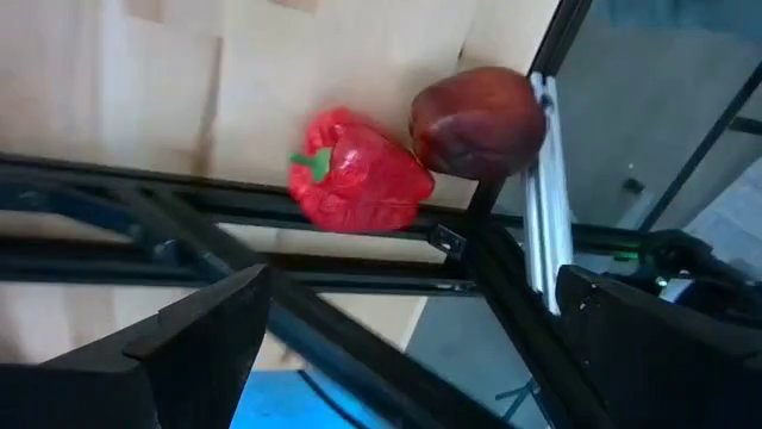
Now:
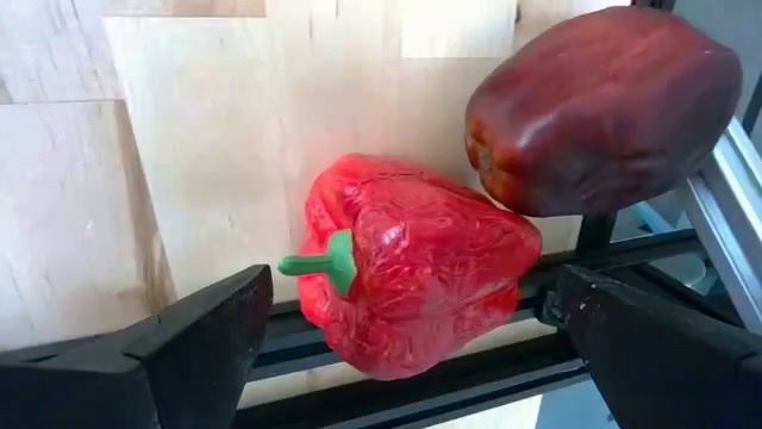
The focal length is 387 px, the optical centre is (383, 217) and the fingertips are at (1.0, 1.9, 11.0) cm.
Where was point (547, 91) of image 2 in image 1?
[454, 103]
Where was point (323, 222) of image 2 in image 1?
[316, 141]
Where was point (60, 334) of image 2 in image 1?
[139, 165]
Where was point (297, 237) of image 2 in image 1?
[298, 146]
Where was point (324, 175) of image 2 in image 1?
[325, 114]
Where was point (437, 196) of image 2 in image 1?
[380, 141]
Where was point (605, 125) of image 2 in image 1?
[474, 130]
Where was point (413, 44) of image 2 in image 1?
[396, 53]
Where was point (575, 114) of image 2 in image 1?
[462, 120]
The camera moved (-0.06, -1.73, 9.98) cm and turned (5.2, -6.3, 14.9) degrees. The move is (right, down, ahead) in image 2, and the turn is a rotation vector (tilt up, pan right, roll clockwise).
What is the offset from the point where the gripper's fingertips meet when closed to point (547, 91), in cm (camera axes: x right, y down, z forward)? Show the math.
In image 1: (454, 103)
Lens distortion: small
Corrected for the turn = (454, 103) rotated by (-5.2, 6.3, -14.9) degrees = (469, 118)
Disparity in x = 469 - 547 = -78 px
Pixels from centre = 469 - 383 = 86 px
Depth = (focal length * move right - pixels from centre * move ahead) / disparity = (387 * (-0.06) - 86 * 9.98) / (-78) = (-23.22 - 858.28) / (-78) = -881.5 / (-78) = 11.3 cm
Right of the camera = (x - centre x) * depth / focal length = (547 - 383) * 11.3 / 387 = 4.8 cm
Down from the camera = (y - centre y) * depth / focal length = (91 - 217) * 11.3 / 387 = -3.7 cm
From the fingertips = (right, down, depth) - fingertips = (4.8, -3.7, 11.3) - (1.0, 1.9, 11.0) = (3.8, -5.6, 0.3) cm
Between the fingers? no
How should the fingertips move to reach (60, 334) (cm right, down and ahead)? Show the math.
In image 1: (139, 165)
Lens distortion: small
Corrected for the turn = (139, 165) rotated by (-5.2, 6.3, -14.9) degrees = (194, 257)
Disparity in x = 194 - 60 = 134 px
Pixels from centre = 194 - 383 = -189 px
Depth = (focal length * move right - pixels from centre * move ahead) / disparity = (387 * (-0.06) - (-189) * 9.98) / 134 = (-23.22 - (-1886.22)) / 134 = 1863 / 134 = 13.9 cm
Right of the camera ≈ -11.8 cm
Down from the camera ≈ 4.3 cm
From the fingertips = (right, down, depth) - fingertips = (-11.8, 4.3, 13.9) - (1.0, 1.9, 11.0) = (-12.8, 2.4, 2.9) cm
Between the fingers? no
